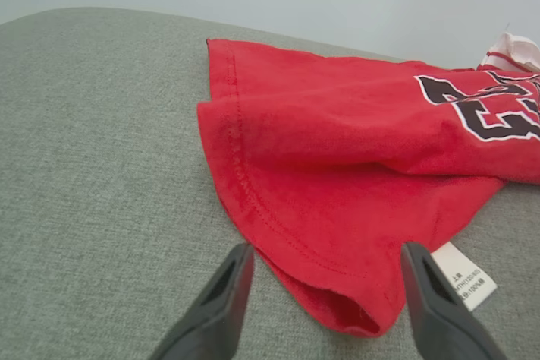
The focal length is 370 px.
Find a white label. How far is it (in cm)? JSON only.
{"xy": [472, 282], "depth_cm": 16.7}
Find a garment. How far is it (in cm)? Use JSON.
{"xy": [364, 150], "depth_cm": 18.0}
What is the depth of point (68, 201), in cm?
16.6
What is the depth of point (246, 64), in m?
0.259
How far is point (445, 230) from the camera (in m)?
0.181
